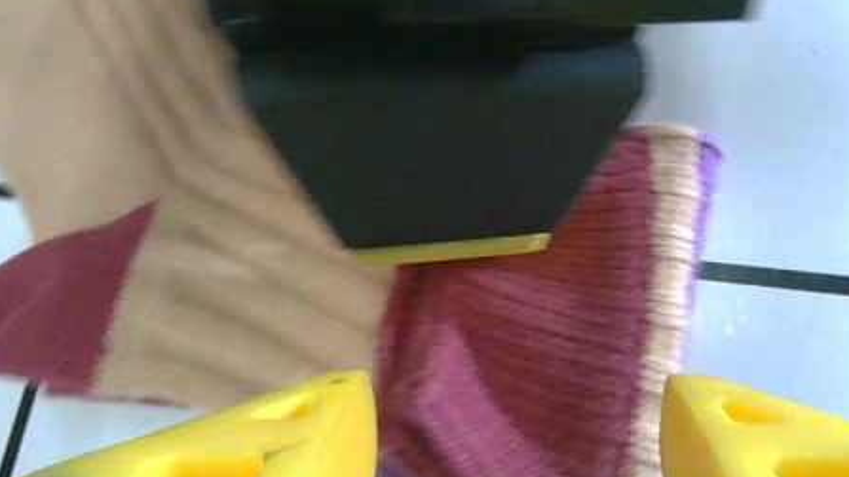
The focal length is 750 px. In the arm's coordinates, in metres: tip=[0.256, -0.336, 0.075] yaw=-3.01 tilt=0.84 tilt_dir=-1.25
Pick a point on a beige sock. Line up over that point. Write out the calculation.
Beige sock: pixel (80, 65)
Going straight down, the gripper lands at: (564, 414)
Gap right in the picture ≈ -0.137 m
Gap up in the picture ≈ 0.092 m
Picture right, in the arm's axes = (cos(yaw), sin(yaw)) = (cos(-3.01), sin(-3.01)) = (-0.991, -0.131)
Picture up, in the arm's axes = (-sin(yaw), cos(yaw)) = (0.131, -0.991)
Move = gap right × picture right + gap up × picture up = -0.137 × (-0.991, -0.131) + 0.092 × (0.131, -0.991) = (0.148, -0.073) m
New position = tip + move = (0.256, -0.336) + (0.148, -0.073) = (0.404, -0.409) m
Distance to move = √(0.148² + (-0.073)²) = 0.165 m
Already lined up (within 0.02 m)? 0.165 ≥ 0.02, so no
